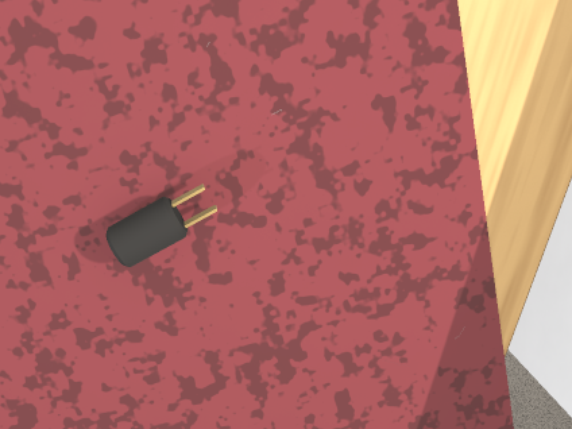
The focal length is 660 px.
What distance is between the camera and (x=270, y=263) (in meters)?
0.355

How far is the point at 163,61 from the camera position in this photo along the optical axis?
1.019 ft

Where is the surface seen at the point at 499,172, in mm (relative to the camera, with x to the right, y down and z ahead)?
(107, -21, 361)

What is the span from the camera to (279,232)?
0.350m

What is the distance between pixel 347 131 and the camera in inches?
13.33

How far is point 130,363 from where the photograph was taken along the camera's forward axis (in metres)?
0.361

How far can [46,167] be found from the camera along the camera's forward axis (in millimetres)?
317

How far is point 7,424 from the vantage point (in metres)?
0.361

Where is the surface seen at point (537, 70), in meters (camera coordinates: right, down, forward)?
(0.119, -0.069, 0.346)

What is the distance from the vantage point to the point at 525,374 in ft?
4.198

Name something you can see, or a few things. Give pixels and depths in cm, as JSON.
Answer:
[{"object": "plug", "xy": [153, 228], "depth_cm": 31.4}]
